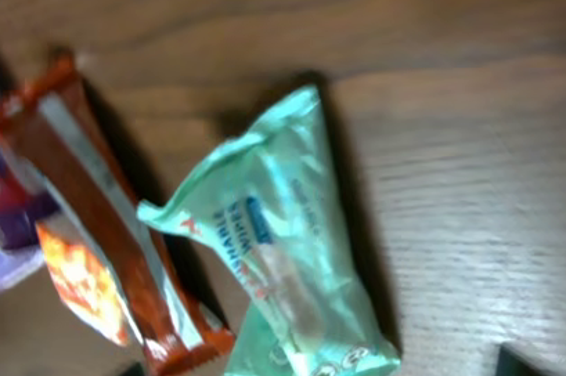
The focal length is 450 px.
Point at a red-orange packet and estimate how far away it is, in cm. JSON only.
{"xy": [43, 126], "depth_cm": 21.0}
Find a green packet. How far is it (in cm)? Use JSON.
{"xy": [252, 206], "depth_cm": 15.9}
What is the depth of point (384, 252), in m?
0.19
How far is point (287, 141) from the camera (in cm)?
16.1
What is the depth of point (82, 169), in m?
0.21
